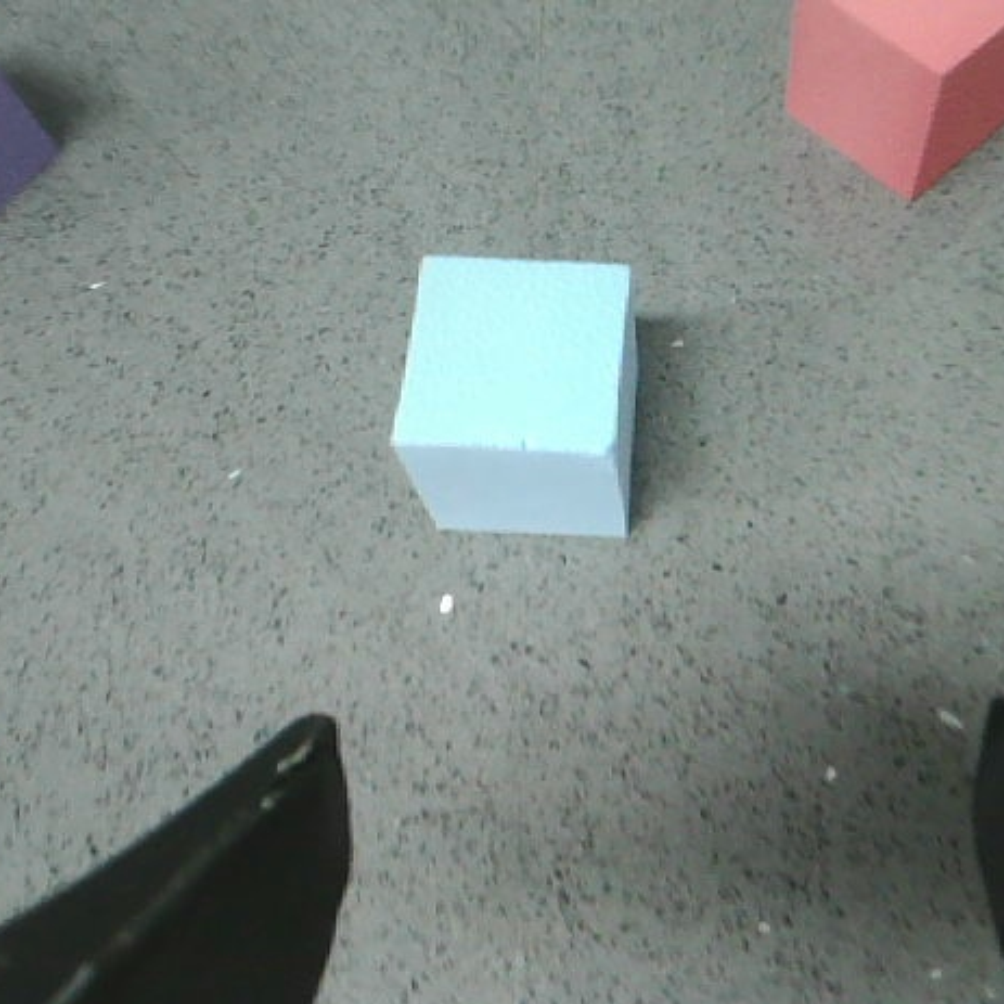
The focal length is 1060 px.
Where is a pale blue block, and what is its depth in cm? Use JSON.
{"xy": [515, 395], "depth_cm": 28.5}
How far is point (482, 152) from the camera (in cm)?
39.5
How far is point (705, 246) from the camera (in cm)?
37.5
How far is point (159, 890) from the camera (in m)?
0.08
